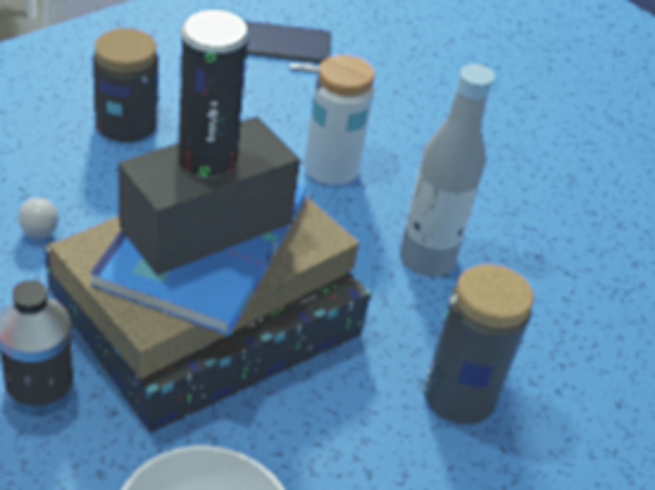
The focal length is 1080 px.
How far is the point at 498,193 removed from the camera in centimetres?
124.9

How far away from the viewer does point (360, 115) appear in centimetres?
115.9

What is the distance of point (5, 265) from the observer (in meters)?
1.073

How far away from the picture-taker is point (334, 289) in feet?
3.358

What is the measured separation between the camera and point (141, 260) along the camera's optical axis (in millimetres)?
945

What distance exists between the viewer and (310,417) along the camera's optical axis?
3.237ft

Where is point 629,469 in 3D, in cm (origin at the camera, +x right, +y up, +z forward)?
(26.5, -20.0, 99.4)

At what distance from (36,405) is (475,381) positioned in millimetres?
386

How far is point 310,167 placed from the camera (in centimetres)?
121.4

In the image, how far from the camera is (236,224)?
954mm

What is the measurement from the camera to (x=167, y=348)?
0.914 m

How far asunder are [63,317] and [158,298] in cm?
8.4

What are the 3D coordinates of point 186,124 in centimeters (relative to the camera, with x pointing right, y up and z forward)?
(-11.5, 9.9, 88.0)

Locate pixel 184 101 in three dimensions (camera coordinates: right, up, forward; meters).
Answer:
(-0.116, 0.116, 0.867)
